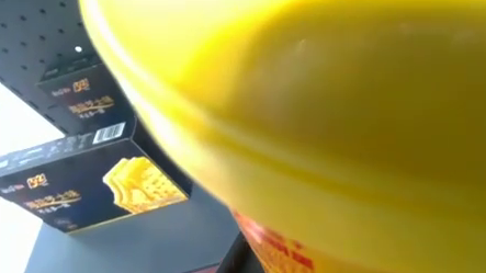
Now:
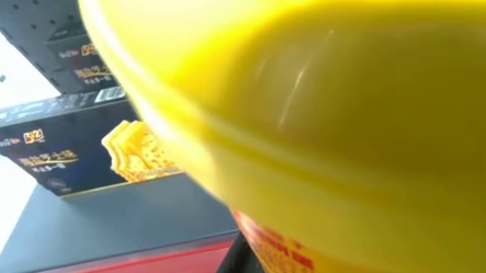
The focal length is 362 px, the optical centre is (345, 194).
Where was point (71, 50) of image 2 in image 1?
[63, 88]
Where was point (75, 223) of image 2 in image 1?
[84, 258]
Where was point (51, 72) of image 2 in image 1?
[44, 109]
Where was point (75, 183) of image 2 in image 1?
[80, 220]
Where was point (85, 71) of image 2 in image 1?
[78, 107]
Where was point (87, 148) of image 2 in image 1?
[89, 187]
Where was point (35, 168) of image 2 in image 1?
[41, 209]
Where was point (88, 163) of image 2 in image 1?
[91, 201]
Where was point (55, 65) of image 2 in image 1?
[48, 102]
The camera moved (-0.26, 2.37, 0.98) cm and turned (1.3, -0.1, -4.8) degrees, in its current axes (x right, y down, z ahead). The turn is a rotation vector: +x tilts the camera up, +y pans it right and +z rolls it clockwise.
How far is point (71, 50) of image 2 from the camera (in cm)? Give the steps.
In image 1: (63, 88)
Lens distortion: small
Corrected for the turn = (63, 88) rotated by (-1.3, 0.1, 4.8) degrees = (75, 74)
Shift in y = 74 − 50 = 24 px
Pixels from centre = 74 − 194 = -120 px
Depth = (focal length × move down − pixels from centre × move ahead) / shift = (362 × 2.37 − (-120) × 0.98) / 24 = (857.94 − (-117.6)) / 24 = 975.54 / 24 = 40.6 cm
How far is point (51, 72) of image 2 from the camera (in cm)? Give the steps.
In image 1: (44, 109)
Lens distortion: small
Corrected for the turn = (44, 109) rotated by (-1.3, 0.1, 4.8) degrees = (55, 93)
Shift in y = 93 − 72 = 21 px
Pixels from centre = 93 − 194 = -101 px
Depth = (focal length × move down − pixels from centre × move ahead) / shift = (362 × 2.37 − (-101) × 0.98) / 21 = (857.94 − (-98.98)) / 21 = 956.92 / 21 = 45.6 cm
